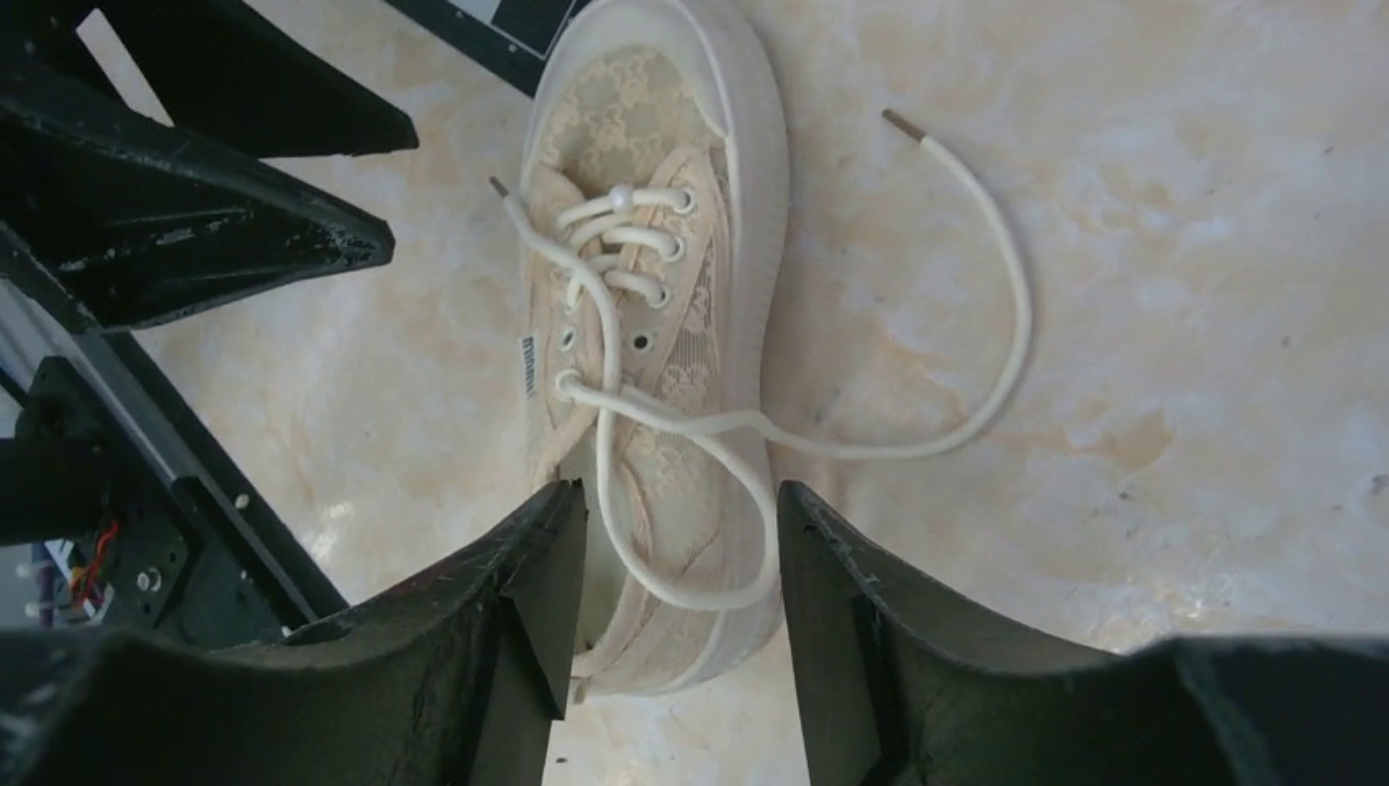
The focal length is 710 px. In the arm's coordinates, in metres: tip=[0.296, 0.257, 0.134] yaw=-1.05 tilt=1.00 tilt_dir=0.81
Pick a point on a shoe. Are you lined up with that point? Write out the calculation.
Shoe: at (649, 205)
Where the gripper would land if it went straight down: (817, 476)
Error right in the picture ~ -0.038 m
Error up in the picture ~ 0.088 m
Picture right, in the arm's axes = (cos(yaw), sin(yaw)) = (cos(-1.05), sin(-1.05)) = (0.498, -0.867)
Picture up, in the arm's axes = (-sin(yaw), cos(yaw)) = (0.867, 0.498)
Move = error right * picture right + error up * picture up = -0.038 * (0.498, -0.867) + 0.088 * (0.867, 0.498) = (0.057, 0.077) m
Target = tip + move = (0.296, 0.257) + (0.057, 0.077) = (0.353, 0.334) m
Distance to move = sqrt(0.057**2 + 0.077**2) = 0.096 m
Lined up (within 0.02 m)? 0.096 >= 0.02, so no
